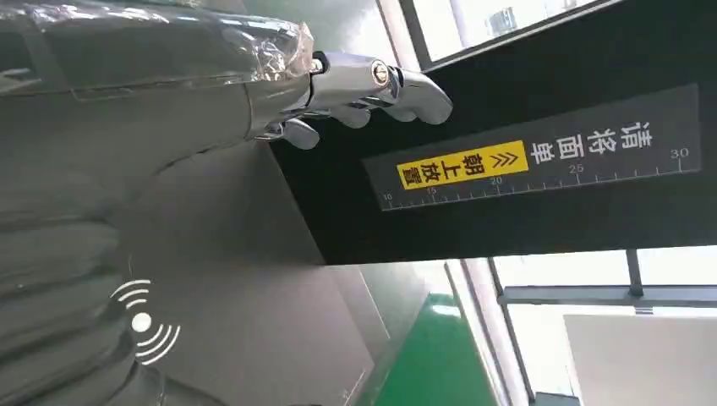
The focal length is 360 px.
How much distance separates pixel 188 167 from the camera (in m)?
0.261

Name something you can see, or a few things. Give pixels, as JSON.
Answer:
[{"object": "black post", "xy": [541, 202]}]
